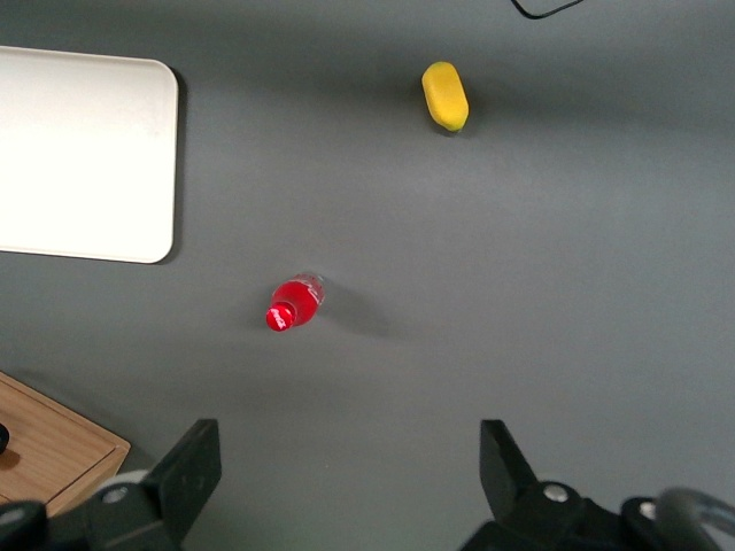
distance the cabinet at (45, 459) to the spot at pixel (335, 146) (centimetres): 54.4
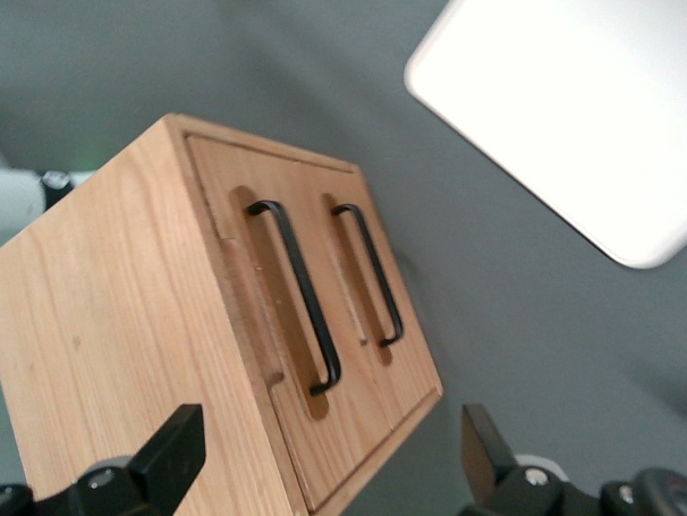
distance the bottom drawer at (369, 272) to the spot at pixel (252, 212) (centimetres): 19.4
